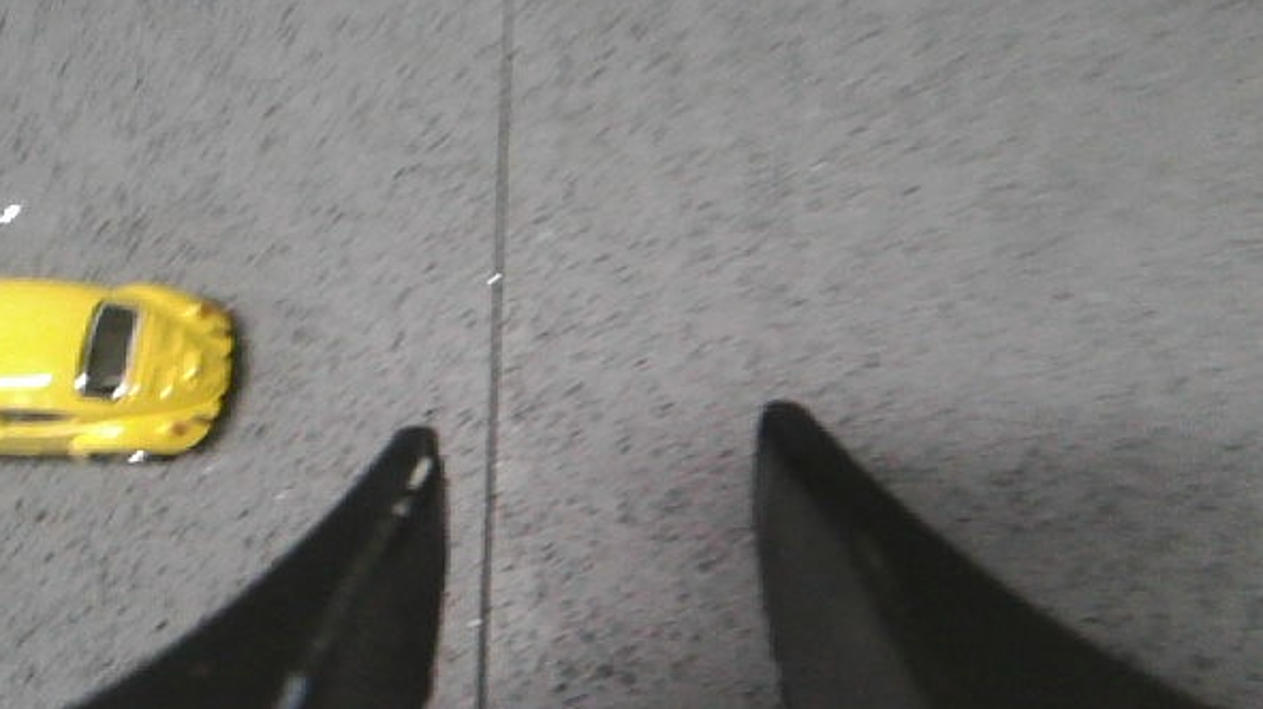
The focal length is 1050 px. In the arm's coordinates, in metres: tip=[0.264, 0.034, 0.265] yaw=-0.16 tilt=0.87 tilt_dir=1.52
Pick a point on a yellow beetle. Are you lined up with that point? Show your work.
Yellow beetle: pixel (28, 366)
Going straight down, the gripper lands at: (705, 657)
Gap right in the image ≈ -0.161 m
Gap up in the image ≈ 0.068 m
Image right, in the arm's axes = (cos(yaw), sin(yaw)) = (cos(-0.16), sin(-0.16)) = (0.987, -0.159)
Image up, in the arm's axes = (-sin(yaw), cos(yaw)) = (0.159, 0.987)
Move = gap right * image right + gap up * image up = -0.161 * (0.987, -0.159) + 0.068 * (0.159, 0.987) = (-0.148, 0.093) m
New position = tip + move = (0.264, 0.034) + (-0.148, 0.093) = (0.116, 0.127) m
Distance to move = sqrt((-0.148)^2 + 0.093^2) = 0.175 m
Lined up (within 0.02 m)? 0.175 >= 0.02, so no
